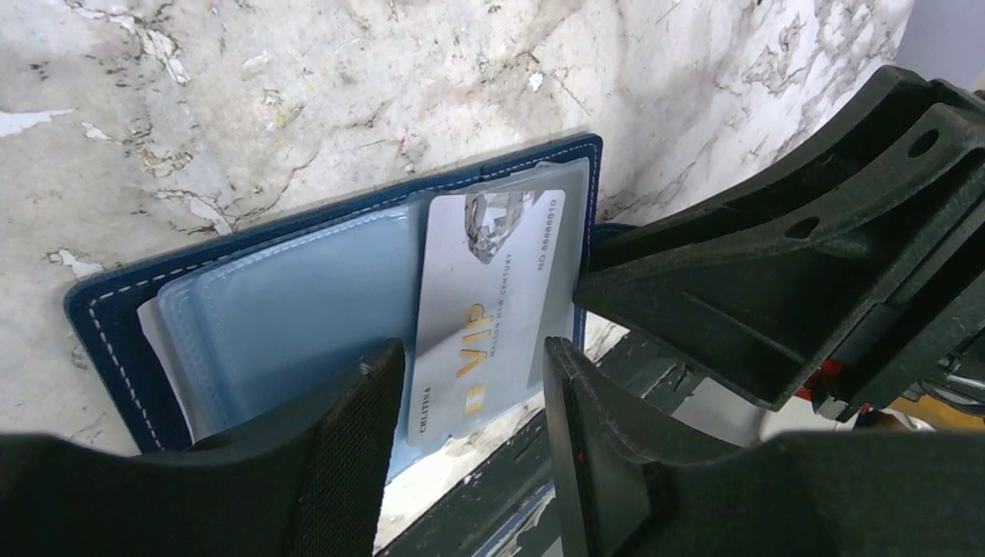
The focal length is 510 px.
<question>is the card holder at [378, 217] more right than the gripper fingers</question>
<answer>no</answer>
